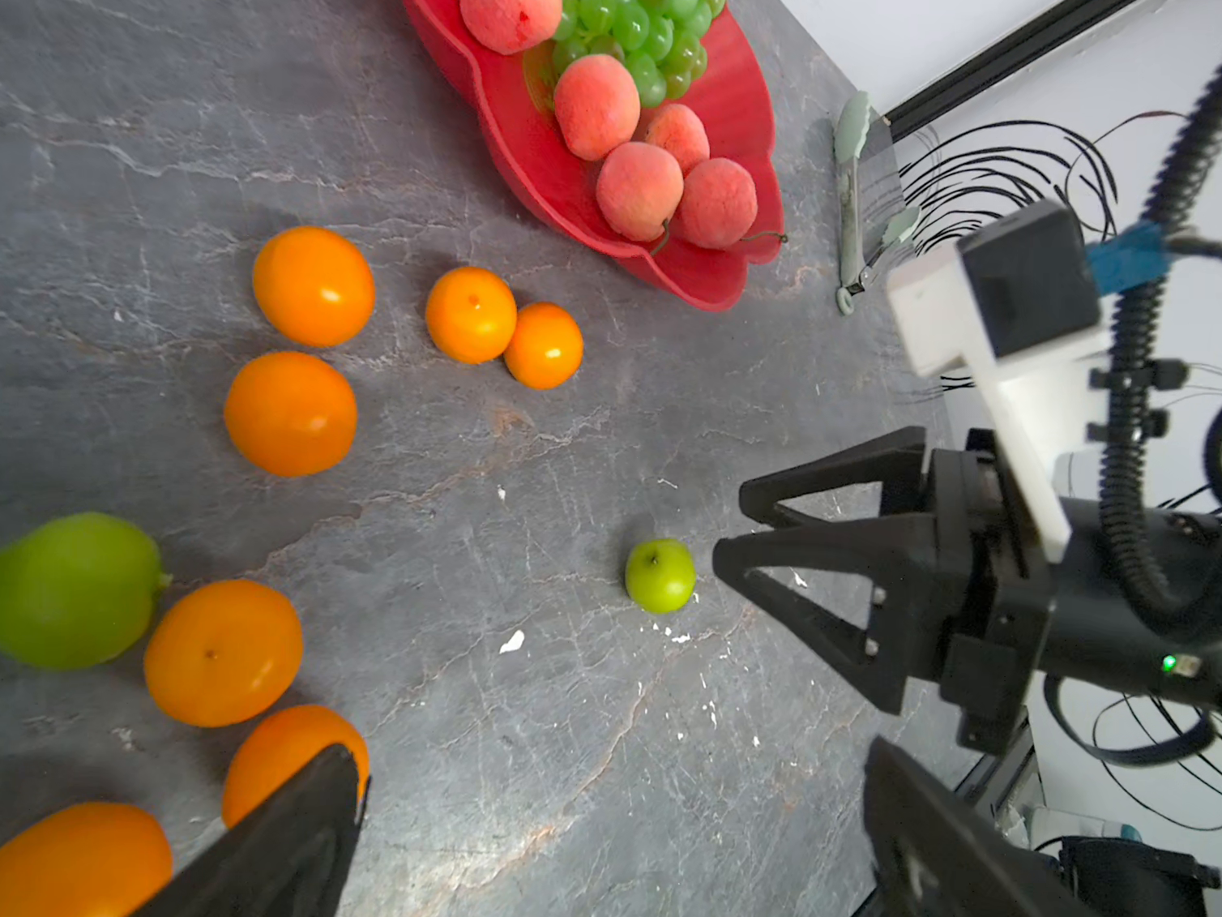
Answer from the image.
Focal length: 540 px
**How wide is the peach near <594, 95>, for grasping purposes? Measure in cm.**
3.9 cm

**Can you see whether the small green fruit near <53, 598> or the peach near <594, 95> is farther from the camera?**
the peach

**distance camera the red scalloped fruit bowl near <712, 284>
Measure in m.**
0.275 m

